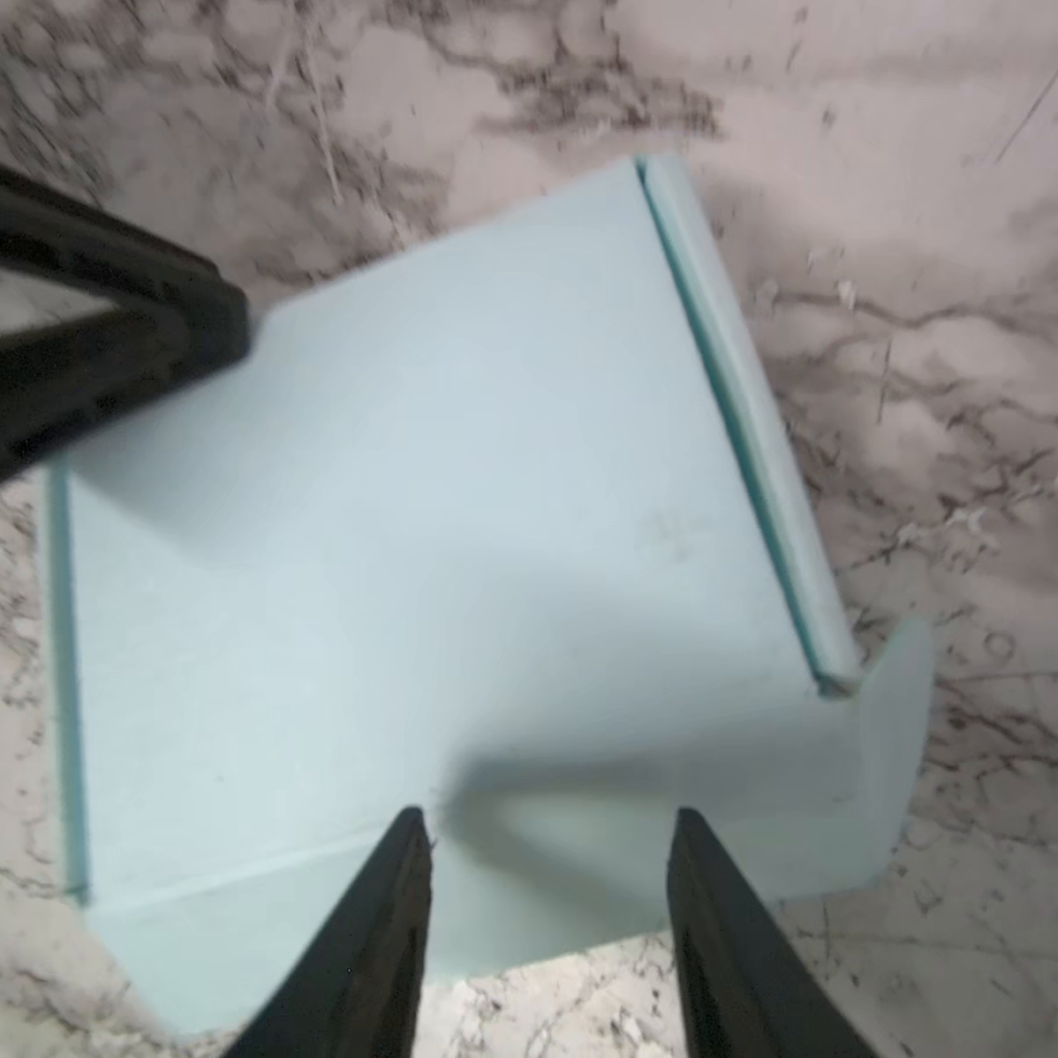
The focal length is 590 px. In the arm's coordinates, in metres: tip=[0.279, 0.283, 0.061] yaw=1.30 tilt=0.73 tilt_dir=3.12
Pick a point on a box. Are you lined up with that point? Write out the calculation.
Box: at (417, 548)
Where the gripper would land if lowered vertically: (555, 832)
Offset right in the picture ≈ -0.025 m
Offset up in the picture ≈ 0.047 m
Picture right, in the arm's axes = (cos(yaw), sin(yaw)) = (cos(1.30), sin(1.30)) = (0.267, 0.964)
Picture up, in the arm's axes = (-sin(yaw), cos(yaw)) = (-0.964, 0.267)
Move = offset right × picture right + offset up × picture up = -0.025 × (0.267, 0.964) + 0.047 × (-0.964, 0.267) = (-0.052, -0.012) m
New position = tip + move = (0.279, 0.283) + (-0.052, -0.012) = (0.227, 0.271) m
Distance to move = √((-0.052)² + (-0.012)²) = 0.053 m
Lined up (within 0.02 m)? 0.053 ≥ 0.02, so no
